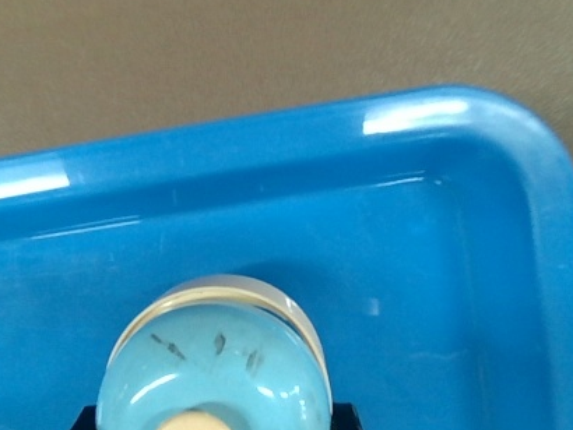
### does the pale blue bell at x=213, y=408 exceed 20 centimeters in distance from the camera
no

### Kindly provide the distance between point x=410, y=409 and the pale blue bell at x=213, y=408. Answer in cm.
8.5 centimeters

### Tell me the distance from the viewpoint to point x=196, y=334. Answer in cm.
12.4 centimeters

### Point x=57, y=260 or point x=439, y=136, which one's closer?
point x=439, y=136

### What's the range from the camera to point x=526, y=379 in cm?
15.7 centimeters

### How far does point x=162, y=198 sit from point x=196, y=334 in cm?
5.2 centimeters

